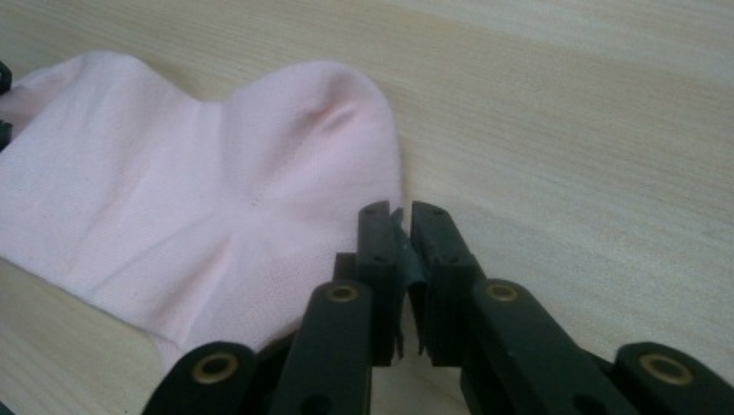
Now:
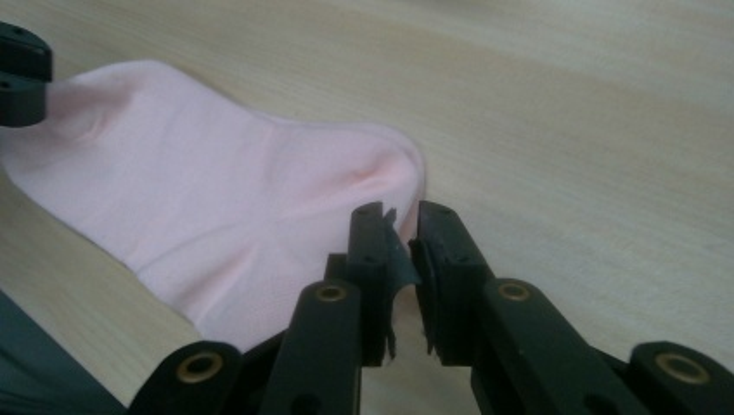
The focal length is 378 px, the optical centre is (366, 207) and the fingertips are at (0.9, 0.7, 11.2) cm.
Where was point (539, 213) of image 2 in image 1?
[521, 203]
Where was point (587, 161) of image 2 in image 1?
[572, 143]
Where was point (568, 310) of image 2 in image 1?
[557, 311]
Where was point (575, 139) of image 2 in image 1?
[557, 118]
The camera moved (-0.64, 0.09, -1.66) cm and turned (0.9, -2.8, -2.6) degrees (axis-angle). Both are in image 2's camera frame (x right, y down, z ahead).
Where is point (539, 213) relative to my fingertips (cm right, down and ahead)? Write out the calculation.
Same point in image 1: (521, 203)
Lens distortion: small
Without the rotation = (521, 203) rotated by (-0.9, 2.8, 2.6) degrees = (543, 217)
Disparity in x = 543 - 539 = 4 px, too small to triangulate
Depth ≈ 12.9 cm
Right of the camera = (x - centre x) · depth / focal length = (539 - 366) · 12.9 / 378 = 5.9 cm
Down from the camera = (y - centre y) · depth / focal length = (213 - 207) · 12.9 / 378 = 0.2 cm
From the fingertips = (right, down, depth) - fingertips = (5.9, 0.2, 12.9) - (0.9, 0.7, 11.2) = (5.0, -0.5, 1.7) cm
Would the fingertips close on that exact spot? no
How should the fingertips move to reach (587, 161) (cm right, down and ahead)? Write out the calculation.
Same point in image 1: (572, 143)
Lens distortion: small
Without the rotation = (572, 143) rotated by (-0.9, 2.8, 2.6) degrees = (599, 157)
Disparity in x = 599 - 587 = 12 px
Pixels from centre = 599 - 366 = 233 px
Depth = (focal length · move right - pixels from centre · move ahead) / disparity = (378 · (-0.64) - 233 · (-1.66)) / 12 = (-241.92 - (-386.78)) / 12 = 144.86 / 12 = 12.1 cm
Right of the camera = (x - centre x) · depth / focal length = (587 - 366) · 12.1 / 378 = 7.1 cm
Down from the camera = (y - centre y) · depth / focal length = (161 - 207) · 12.1 / 378 = -1.5 cm
From the fingertips = (right, down, depth) - fingertips = (7.1, -1.5, 12.1) - (0.9, 0.7, 11.2) = (6.2, -2.2, 0.9) cm
Would the fingertips close on that exact spot? no
